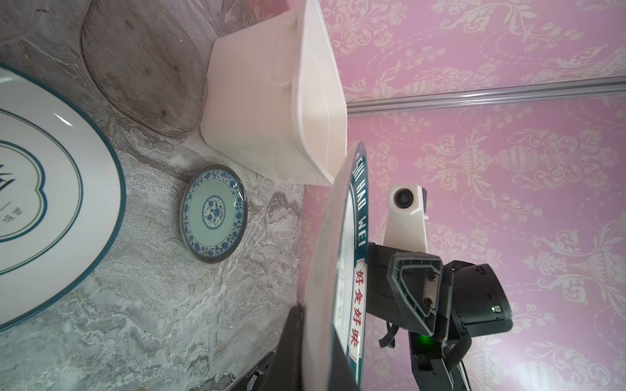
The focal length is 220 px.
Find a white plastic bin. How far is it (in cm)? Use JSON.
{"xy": [275, 117], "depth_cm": 29.1}
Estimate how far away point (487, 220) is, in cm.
66.6
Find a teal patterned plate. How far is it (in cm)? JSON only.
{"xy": [214, 208], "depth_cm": 37.3}
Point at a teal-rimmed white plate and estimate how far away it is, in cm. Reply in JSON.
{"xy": [62, 177], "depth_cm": 19.7}
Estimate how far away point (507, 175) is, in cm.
66.8
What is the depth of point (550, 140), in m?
0.648
